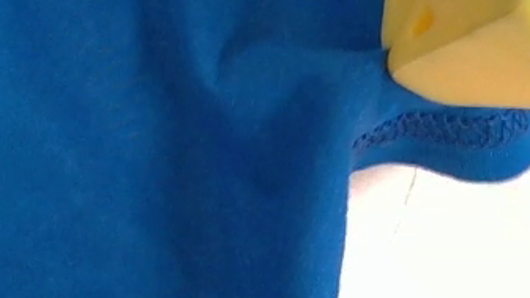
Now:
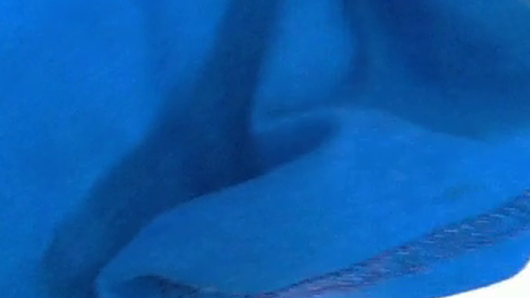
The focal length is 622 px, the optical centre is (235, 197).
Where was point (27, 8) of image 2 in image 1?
out of view
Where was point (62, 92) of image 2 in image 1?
out of view
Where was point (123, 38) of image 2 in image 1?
out of view
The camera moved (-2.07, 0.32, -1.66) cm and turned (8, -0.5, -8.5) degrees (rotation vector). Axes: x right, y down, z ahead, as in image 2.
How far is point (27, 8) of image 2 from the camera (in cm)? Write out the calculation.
Same point in image 1: out of view, so can't triangulate
Depth ≈ 13.7 cm
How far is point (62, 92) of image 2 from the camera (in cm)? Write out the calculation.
Same point in image 1: out of view, so can't triangulate
Depth ≈ 13.7 cm
